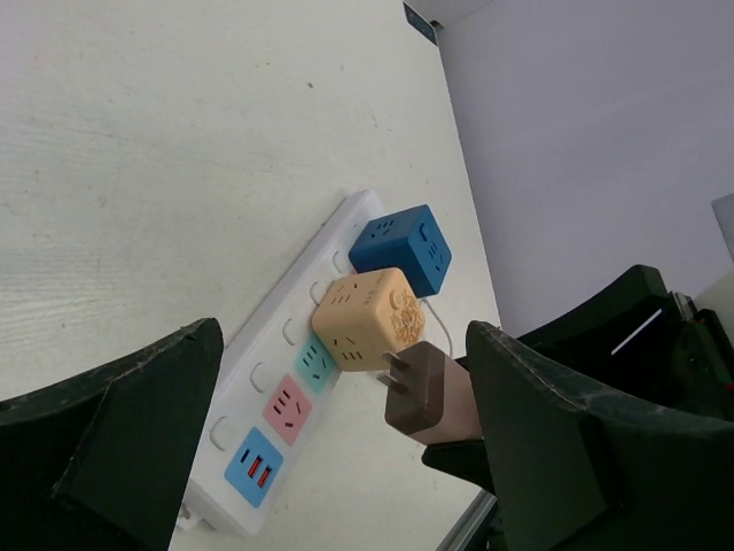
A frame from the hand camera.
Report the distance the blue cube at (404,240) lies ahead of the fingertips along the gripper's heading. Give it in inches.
~6.5 inches.

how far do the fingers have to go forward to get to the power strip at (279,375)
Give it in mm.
~56 millimetres.

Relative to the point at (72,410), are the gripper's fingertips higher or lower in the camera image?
Higher.

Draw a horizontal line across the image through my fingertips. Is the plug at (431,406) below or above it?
Below.

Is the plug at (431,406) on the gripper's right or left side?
Right.

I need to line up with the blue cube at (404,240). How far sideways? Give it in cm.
4.0 centimetres to the right.

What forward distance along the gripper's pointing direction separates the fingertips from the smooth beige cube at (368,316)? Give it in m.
~0.088 metres.

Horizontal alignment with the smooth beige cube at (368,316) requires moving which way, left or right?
Right.

